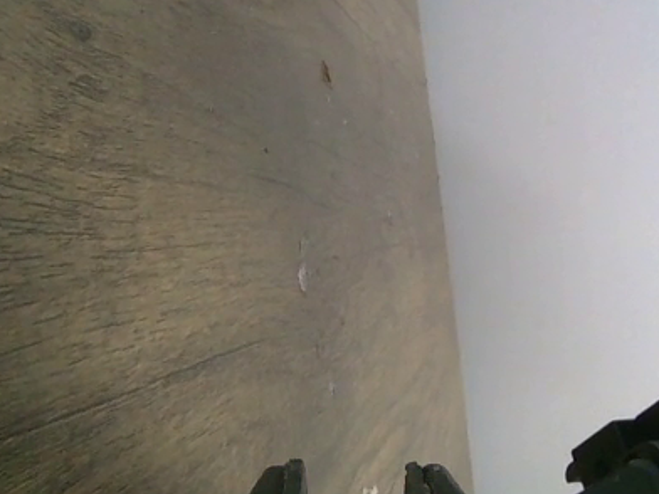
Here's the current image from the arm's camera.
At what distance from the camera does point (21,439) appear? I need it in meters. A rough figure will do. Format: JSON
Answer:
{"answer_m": 0.09}
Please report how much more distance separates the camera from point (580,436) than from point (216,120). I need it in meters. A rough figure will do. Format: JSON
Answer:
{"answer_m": 0.55}
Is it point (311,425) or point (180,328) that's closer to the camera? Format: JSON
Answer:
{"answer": "point (180,328)"}
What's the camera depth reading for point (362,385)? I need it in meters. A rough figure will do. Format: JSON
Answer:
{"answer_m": 0.27}
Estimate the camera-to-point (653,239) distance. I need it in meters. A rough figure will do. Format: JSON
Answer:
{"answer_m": 0.69}
